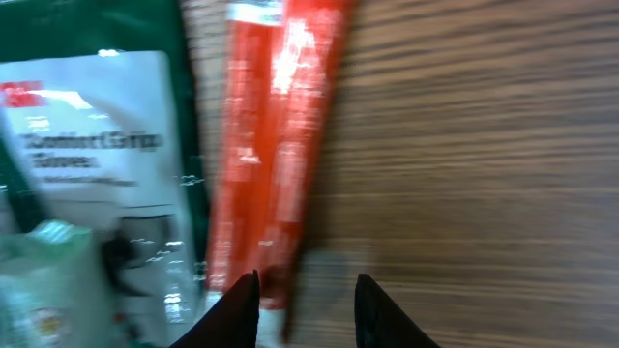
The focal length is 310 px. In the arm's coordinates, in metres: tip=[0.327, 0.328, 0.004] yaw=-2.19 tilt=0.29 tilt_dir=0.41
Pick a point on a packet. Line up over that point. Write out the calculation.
Packet: at (98, 124)
Spot straight below the gripper: (315, 264)
Error right in the image ~ -0.069 m
Error up in the image ~ 0.048 m
Image right, in the arm's axes = (cos(yaw), sin(yaw)) = (cos(-2.19), sin(-2.19)) = (-0.580, -0.814)
Image up, in the arm's axes = (-sin(yaw), cos(yaw)) = (0.814, -0.580)
Move = error right * image right + error up * image up = -0.069 * (-0.580, -0.814) + 0.048 * (0.814, -0.580) = (0.079, 0.028) m
Goal = tip + move = (0.327, 0.328) + (0.079, 0.028) = (0.406, 0.356) m
Length of the move = sqrt(0.079**2 + 0.028**2) = 0.084 m
Lined up already (within 0.02 m)? 0.084 >= 0.02, so no
